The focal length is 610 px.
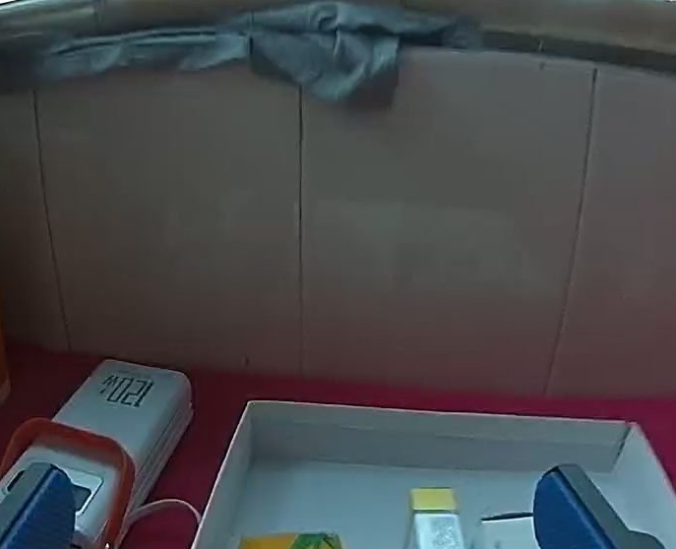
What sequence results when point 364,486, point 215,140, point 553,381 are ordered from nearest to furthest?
point 364,486 → point 215,140 → point 553,381

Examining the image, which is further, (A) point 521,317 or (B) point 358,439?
(A) point 521,317

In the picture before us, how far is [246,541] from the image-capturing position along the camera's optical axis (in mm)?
274

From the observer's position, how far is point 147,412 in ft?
1.136

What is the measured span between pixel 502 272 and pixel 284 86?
0.200 meters

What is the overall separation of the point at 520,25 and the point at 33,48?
1.143 ft

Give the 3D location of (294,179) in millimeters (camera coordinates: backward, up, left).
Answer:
(-410, 65, 29)

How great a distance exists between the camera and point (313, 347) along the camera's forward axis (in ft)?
1.505

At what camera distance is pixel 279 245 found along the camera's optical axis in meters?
0.428

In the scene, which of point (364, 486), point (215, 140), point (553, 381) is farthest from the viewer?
point (553, 381)

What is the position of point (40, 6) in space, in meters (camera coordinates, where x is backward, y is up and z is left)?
(-0.385, 0.206, 0.221)

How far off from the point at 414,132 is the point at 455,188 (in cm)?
4.8

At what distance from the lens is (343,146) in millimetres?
399

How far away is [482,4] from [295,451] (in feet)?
1.077

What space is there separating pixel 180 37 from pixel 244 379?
0.260 metres

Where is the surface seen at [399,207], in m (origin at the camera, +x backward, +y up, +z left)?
(-0.414, 0.046, -0.042)

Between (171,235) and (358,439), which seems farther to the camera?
(171,235)

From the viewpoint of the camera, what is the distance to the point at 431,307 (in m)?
0.440

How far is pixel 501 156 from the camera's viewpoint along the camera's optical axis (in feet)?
1.301

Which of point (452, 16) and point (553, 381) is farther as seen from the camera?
point (553, 381)

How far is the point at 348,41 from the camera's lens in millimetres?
365

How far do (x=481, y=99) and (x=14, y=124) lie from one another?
339mm

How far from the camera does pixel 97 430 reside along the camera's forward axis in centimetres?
32.6
